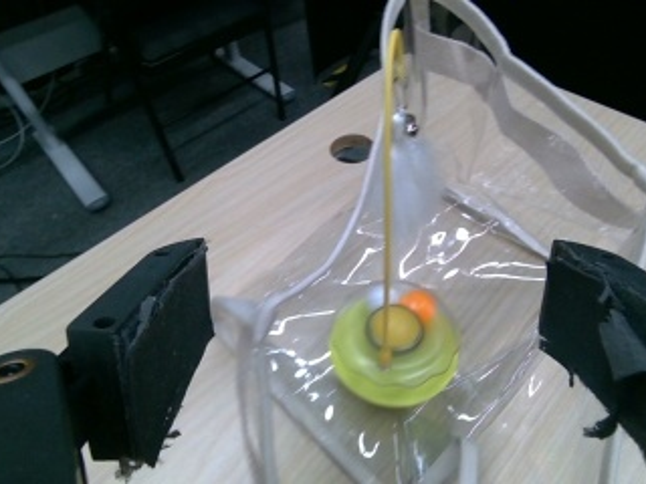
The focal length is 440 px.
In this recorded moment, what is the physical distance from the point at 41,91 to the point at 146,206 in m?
0.734

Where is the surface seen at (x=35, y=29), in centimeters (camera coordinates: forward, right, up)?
(135.6, -87.7, 65.0)

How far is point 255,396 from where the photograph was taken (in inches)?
12.84

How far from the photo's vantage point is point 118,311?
69mm

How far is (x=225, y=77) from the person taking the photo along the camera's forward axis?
5.861ft

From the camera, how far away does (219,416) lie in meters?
0.319

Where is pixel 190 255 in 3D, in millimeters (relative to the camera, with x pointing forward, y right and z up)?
(90, -27, -3)

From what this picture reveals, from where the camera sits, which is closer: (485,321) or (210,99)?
(485,321)

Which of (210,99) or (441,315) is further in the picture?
(210,99)

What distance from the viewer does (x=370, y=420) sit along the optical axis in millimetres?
304

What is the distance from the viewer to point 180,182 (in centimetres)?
143.2

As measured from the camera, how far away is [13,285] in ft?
4.059

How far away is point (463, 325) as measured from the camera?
0.344 meters

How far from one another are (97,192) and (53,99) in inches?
25.40

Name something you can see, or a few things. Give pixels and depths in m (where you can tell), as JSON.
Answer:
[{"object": "small orange ball", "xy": [418, 303], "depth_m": 0.299}, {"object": "thin yellow cord", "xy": [388, 164]}, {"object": "toy", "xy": [394, 353], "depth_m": 0.278}]

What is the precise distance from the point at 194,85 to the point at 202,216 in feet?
4.945

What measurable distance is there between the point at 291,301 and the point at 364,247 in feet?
0.272

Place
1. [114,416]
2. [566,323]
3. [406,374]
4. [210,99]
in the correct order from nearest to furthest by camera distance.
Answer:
[114,416], [566,323], [406,374], [210,99]
